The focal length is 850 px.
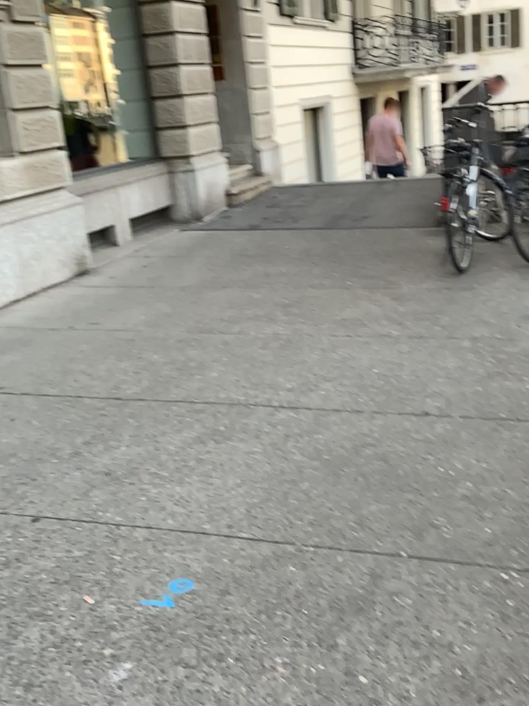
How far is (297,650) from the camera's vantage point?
7.42ft

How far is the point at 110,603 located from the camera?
2540 mm

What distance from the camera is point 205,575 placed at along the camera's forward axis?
2639 millimetres

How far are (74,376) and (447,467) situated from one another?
7.32 ft

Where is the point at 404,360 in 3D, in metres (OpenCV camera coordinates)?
(0.72, 0.04, 4.36)

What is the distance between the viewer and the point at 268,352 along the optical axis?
4691mm

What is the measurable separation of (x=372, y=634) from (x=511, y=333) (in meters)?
2.71

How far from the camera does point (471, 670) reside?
6.97 feet

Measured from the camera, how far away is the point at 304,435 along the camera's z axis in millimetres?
3595

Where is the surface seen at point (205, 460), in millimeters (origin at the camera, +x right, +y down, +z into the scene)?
(-236, 431, 3455)

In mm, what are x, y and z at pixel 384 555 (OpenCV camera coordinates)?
(374, 631, 2654)

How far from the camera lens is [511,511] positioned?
284 cm

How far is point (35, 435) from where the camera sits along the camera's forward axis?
384cm

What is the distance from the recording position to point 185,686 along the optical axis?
218 centimetres
